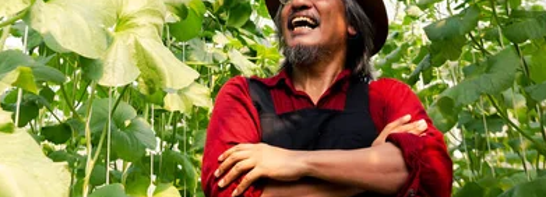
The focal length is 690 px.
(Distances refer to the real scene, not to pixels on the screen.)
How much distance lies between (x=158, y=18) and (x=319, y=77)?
0.43 meters

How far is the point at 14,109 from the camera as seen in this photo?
1487 mm

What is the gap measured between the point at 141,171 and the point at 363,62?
26.2 inches

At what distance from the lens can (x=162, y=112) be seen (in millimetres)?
1865

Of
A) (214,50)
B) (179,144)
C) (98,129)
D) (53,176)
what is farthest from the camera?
(179,144)

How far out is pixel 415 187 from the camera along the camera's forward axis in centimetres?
107

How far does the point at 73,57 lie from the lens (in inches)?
48.2

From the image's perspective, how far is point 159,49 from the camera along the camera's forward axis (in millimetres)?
950

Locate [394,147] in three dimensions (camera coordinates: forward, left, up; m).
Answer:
(1.08, -0.19, -0.08)

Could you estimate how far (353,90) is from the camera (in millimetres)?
1265

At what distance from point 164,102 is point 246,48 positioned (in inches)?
30.4

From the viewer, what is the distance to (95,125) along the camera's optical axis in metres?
1.40

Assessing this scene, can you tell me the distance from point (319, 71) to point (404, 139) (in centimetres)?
31

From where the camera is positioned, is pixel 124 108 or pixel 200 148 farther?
pixel 200 148

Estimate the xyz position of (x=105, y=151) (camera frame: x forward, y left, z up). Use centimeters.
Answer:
(157, 38, -12)

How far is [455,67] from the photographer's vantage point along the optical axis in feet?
8.29

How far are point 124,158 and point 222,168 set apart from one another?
1.24 feet

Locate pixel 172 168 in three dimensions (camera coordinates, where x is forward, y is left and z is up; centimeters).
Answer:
(178, 26, -18)

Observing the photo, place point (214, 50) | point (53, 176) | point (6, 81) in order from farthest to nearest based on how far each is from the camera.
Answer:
1. point (214, 50)
2. point (6, 81)
3. point (53, 176)

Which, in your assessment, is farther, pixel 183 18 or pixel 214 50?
pixel 214 50

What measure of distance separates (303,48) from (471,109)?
108 cm

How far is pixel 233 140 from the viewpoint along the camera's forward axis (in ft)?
3.79
